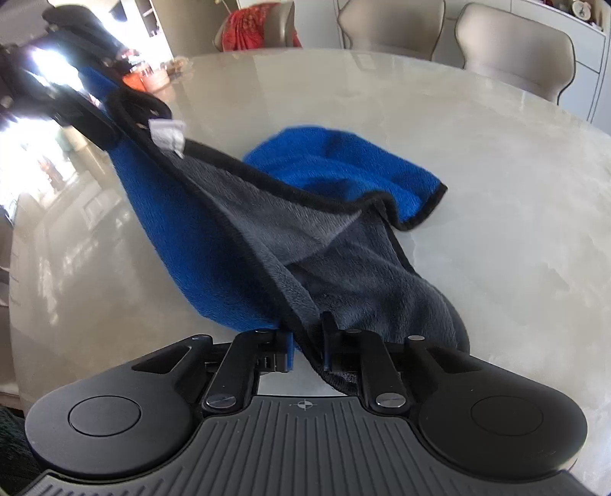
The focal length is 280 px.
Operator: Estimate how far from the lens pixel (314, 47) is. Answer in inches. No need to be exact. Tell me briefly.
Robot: From the viewpoint of this photo, pixel (314, 47) is 50 in away.
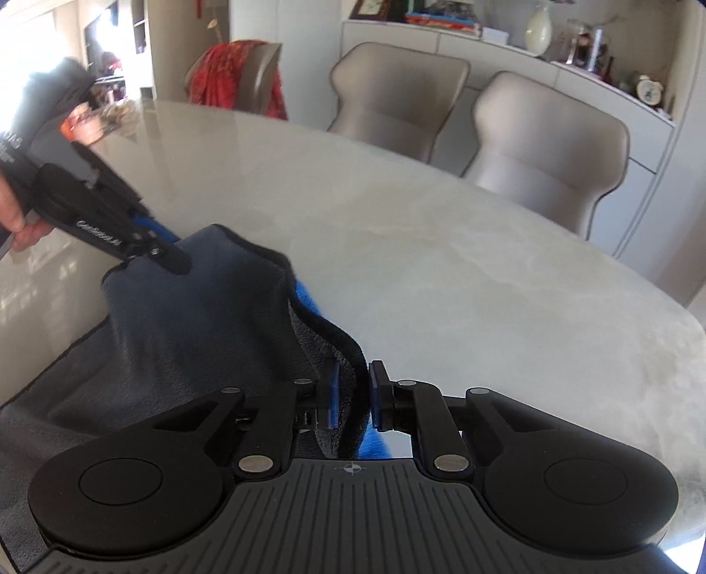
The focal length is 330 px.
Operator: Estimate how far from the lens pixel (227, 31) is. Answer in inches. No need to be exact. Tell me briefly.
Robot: From the viewpoint of this photo, pixel (227, 31) is 50 in away.
